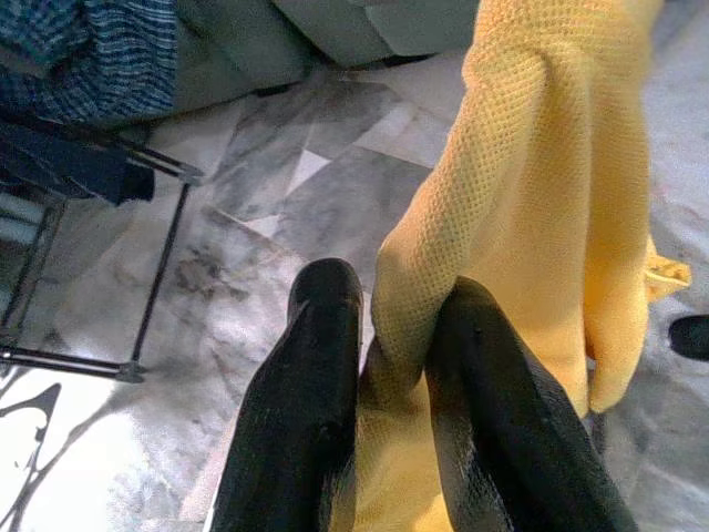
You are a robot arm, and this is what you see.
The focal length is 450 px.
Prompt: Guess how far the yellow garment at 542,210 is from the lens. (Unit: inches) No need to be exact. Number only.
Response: 4

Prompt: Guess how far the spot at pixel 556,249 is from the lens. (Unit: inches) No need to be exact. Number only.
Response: 4

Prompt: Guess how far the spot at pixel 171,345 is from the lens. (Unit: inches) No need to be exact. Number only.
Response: 44

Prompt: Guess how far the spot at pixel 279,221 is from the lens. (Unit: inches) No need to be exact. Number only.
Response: 43

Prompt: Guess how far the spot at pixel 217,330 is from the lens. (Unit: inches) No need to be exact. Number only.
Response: 42

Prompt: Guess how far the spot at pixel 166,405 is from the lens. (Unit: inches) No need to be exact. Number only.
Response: 41

